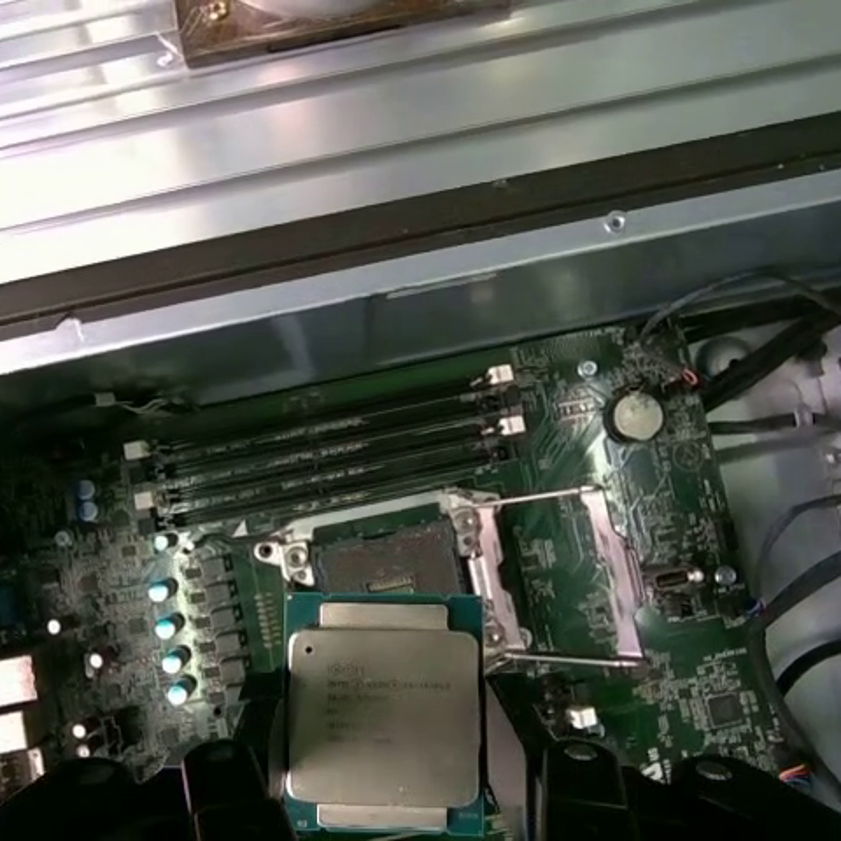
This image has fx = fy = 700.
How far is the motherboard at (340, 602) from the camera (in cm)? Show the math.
Real size ≈ 28.1 cm
Opposite edges: (30, 651), (733, 542)
Size in pixels = √((733 - 30)² + (651 - 542)²) = 711 px
Distance from the camera = focal length · real size / size in pixels = 700 · 28.1 / 711 = 27.7 cm
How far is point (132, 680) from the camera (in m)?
0.283
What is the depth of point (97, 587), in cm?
28.6
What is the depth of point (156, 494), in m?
0.274
